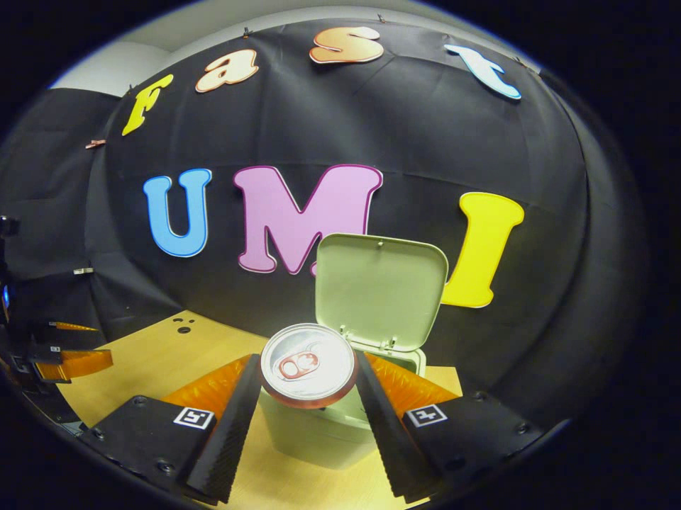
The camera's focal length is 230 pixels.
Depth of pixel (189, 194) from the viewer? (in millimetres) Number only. 522
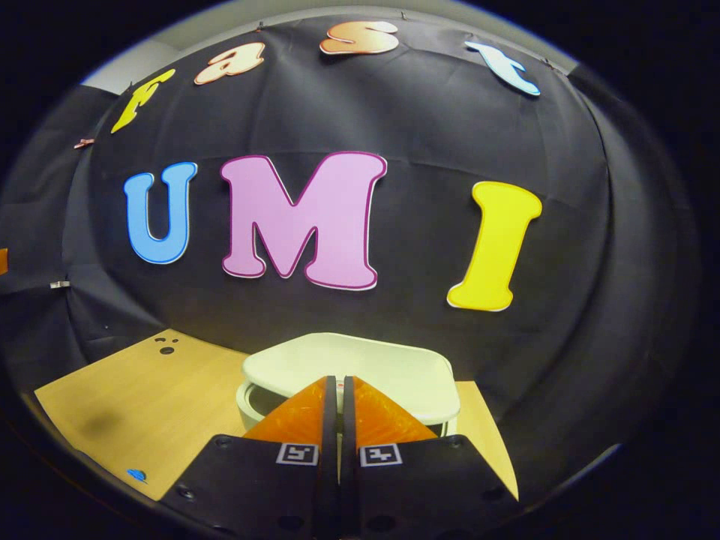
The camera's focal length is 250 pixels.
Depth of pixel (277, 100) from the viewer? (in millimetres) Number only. 376
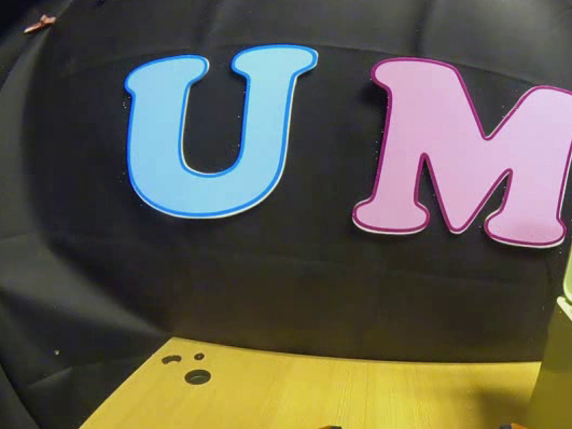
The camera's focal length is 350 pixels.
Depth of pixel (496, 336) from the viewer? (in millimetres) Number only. 496
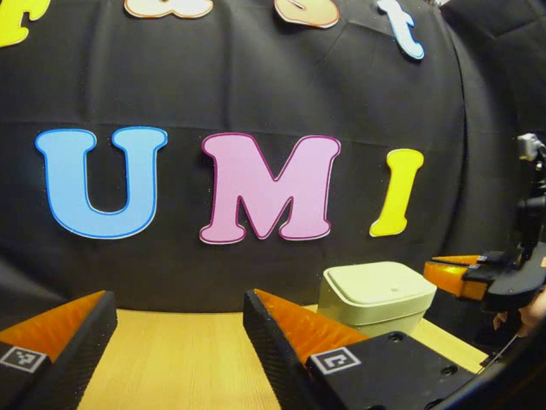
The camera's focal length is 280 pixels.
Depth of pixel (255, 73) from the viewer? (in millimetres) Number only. 605
